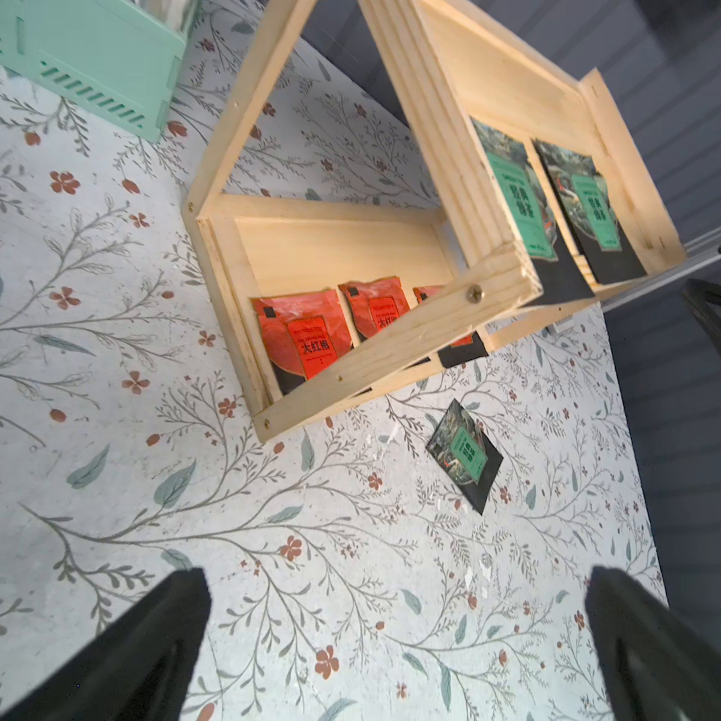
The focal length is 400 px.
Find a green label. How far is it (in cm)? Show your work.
Location: (587, 188)
Endpoints: (581, 175), (615, 250)
Apparent size = sqrt((615 - 581)^2 + (250 - 175)^2) = 82 px
Physical size ≈ 5.0 cm
Distance = focal length * physical size / apparent size = 400 * 5.0 / 82 = 24.4 cm
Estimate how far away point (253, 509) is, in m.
0.28
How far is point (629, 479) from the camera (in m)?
0.66
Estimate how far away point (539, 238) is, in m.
0.19
